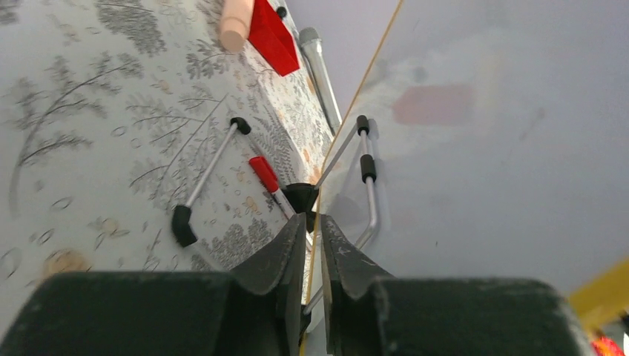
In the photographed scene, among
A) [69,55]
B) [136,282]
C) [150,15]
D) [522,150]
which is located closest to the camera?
[136,282]

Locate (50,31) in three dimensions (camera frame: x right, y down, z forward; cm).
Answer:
(-13.4, -7.6, 16.0)

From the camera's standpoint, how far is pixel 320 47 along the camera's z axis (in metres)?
0.68

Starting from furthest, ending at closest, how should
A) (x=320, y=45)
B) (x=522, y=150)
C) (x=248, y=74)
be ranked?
(x=320, y=45) > (x=248, y=74) > (x=522, y=150)

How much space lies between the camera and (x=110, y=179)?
0.16 meters

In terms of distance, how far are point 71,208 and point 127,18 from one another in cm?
14.5

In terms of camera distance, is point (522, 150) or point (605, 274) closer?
point (605, 274)

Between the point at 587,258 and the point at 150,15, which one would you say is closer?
the point at 587,258

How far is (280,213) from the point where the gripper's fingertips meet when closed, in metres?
0.20

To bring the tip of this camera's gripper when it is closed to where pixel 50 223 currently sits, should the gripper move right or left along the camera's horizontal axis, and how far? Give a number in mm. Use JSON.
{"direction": "left", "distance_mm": 109}

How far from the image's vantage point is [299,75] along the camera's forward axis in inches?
23.90

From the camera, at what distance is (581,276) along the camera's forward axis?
6.9cm

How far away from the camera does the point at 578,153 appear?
0.08 meters

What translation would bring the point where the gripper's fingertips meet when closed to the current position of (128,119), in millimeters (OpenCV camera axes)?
(-110, -56, 40)

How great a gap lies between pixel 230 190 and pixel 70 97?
0.421ft

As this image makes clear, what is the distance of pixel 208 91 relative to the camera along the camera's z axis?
0.28 meters

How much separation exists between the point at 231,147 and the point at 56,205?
0.537ft

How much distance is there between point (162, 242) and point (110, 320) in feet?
0.55

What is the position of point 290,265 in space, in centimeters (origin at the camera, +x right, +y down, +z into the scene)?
(-0.7, 2.3, 8.7)

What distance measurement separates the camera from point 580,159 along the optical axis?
0.253 ft

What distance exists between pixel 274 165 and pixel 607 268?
12.65 inches

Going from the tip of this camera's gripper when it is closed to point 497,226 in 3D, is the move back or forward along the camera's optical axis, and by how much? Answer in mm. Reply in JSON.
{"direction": "back", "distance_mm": 57}

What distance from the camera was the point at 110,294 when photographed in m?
0.03

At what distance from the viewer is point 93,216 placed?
0.15 meters

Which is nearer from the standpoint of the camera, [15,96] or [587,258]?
[587,258]

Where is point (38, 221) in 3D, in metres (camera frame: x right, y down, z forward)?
(-0.113, 0.016, 0.128)

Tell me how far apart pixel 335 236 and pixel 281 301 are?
4.6 cm
